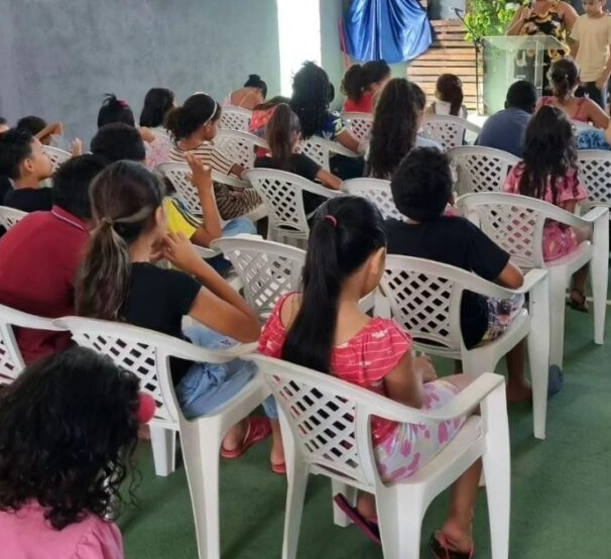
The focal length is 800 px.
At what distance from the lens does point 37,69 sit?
646cm

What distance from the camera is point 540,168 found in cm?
323

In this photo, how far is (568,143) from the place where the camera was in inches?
126

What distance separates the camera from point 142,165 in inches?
87.4

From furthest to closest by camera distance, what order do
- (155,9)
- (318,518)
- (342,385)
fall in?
(155,9) > (318,518) > (342,385)

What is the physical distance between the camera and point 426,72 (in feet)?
32.1

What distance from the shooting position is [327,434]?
6.01 feet

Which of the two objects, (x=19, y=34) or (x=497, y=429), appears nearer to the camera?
(x=497, y=429)

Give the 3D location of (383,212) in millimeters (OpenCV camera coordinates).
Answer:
(333, -286, 3409)

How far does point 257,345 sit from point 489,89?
600 centimetres

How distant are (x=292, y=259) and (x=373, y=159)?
4.58 feet

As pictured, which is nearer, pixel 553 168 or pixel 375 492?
pixel 375 492

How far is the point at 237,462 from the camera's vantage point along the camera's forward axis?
2.72 meters

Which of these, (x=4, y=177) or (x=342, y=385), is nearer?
(x=342, y=385)

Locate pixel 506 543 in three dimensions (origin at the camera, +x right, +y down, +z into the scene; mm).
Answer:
(513, 672, 2036)

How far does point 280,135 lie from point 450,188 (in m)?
1.53

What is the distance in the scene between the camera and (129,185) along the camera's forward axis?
6.90 ft

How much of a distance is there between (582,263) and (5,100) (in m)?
4.76

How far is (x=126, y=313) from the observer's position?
6.77 feet

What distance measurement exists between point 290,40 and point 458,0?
2010 millimetres

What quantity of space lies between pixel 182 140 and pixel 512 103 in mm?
1793

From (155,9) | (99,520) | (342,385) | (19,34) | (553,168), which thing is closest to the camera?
(99,520)

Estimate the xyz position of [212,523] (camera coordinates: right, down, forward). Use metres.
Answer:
(-0.25, 0.64, 2.14)
